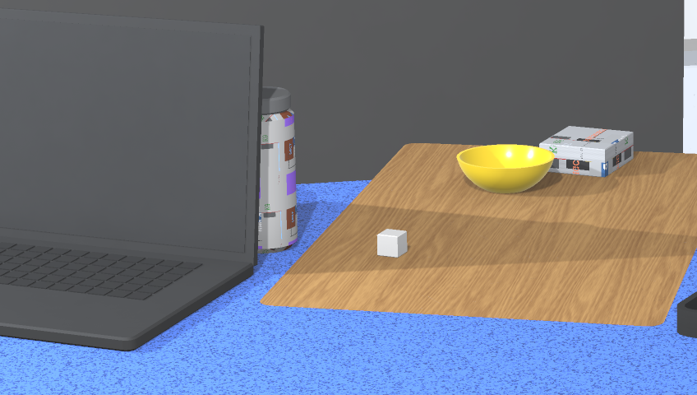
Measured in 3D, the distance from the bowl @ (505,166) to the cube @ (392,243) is 0.29 m.
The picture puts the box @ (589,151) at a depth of 2.64 m.
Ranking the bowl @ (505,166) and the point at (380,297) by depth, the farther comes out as the bowl @ (505,166).
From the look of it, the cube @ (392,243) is 2.39 m from the camera.
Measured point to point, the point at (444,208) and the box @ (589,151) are 0.19 m apart.
